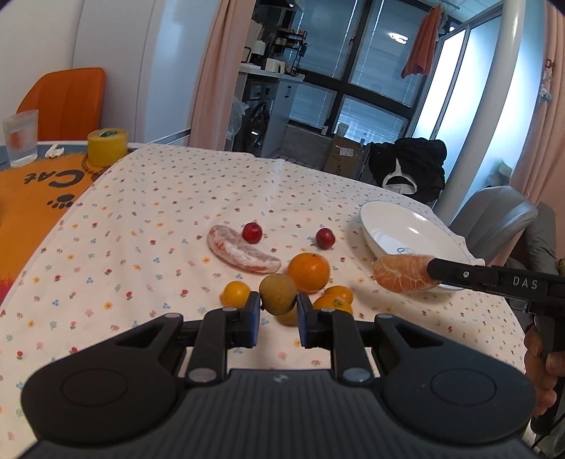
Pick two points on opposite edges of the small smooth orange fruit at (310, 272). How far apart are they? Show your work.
Actual size ≈ 4.2 cm
Opposite edges: (298, 254), (321, 288)
Apparent size = √((321 - 298)² + (288 - 254)²) = 41 px
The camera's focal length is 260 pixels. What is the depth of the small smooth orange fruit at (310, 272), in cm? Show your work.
Depth = focal length · actual size / apparent size = 260 · 4.2 / 41 = 26.6 cm
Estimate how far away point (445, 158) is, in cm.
121.9
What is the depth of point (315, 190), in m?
0.465
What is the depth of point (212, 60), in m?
0.956
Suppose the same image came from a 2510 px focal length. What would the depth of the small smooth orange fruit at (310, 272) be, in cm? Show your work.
Depth = focal length · actual size / apparent size = 2510 · 4.2 / 41 = 257.1 cm
